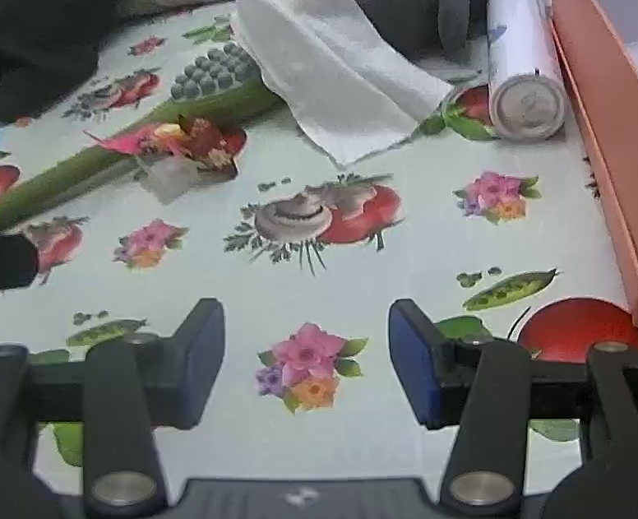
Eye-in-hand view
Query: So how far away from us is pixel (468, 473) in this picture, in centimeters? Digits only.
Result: 7.0
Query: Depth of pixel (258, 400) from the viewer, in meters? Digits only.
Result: 0.327
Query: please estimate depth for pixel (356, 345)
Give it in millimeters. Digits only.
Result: 339
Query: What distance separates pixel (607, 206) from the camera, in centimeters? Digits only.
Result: 35.3
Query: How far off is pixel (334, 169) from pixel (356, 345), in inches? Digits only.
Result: 7.0
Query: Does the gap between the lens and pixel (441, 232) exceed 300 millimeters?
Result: yes
